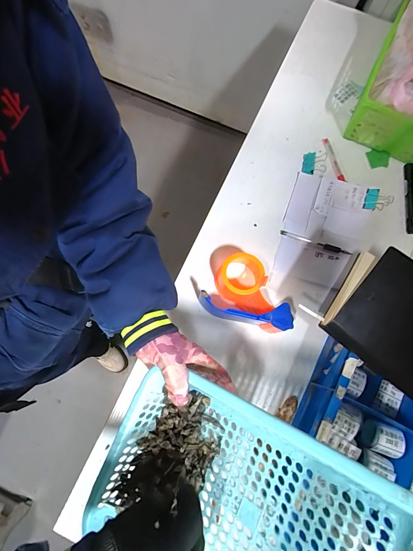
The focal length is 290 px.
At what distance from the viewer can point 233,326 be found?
525 millimetres

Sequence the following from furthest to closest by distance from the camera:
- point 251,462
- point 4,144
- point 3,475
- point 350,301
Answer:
point 3,475, point 350,301, point 251,462, point 4,144

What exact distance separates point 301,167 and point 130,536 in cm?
63.4

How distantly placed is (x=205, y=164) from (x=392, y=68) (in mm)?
1044

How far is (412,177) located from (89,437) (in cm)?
131.2

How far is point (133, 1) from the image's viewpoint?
112.2 cm

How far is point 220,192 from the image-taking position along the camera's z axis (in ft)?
1.90

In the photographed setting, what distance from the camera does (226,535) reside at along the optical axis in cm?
30.1

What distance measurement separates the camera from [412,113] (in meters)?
0.53

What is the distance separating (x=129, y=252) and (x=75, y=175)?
0.10 metres

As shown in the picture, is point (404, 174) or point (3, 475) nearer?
point (404, 174)

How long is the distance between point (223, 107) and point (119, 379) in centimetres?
126.8

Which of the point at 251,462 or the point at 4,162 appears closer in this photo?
the point at 4,162

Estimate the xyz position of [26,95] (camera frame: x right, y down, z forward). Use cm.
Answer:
(-10.2, -10.1, 16.0)

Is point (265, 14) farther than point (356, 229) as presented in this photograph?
Yes

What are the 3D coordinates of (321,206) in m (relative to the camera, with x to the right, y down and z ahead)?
(0.221, -0.132, 0.586)

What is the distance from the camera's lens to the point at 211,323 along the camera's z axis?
525 mm

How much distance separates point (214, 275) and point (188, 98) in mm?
1147

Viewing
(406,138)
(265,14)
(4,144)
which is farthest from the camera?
(265,14)

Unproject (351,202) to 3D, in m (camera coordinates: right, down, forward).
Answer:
(0.282, -0.141, 0.594)

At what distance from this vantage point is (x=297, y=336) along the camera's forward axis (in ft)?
1.75

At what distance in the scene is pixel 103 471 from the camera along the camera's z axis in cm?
31.0

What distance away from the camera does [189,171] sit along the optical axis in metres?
1.58
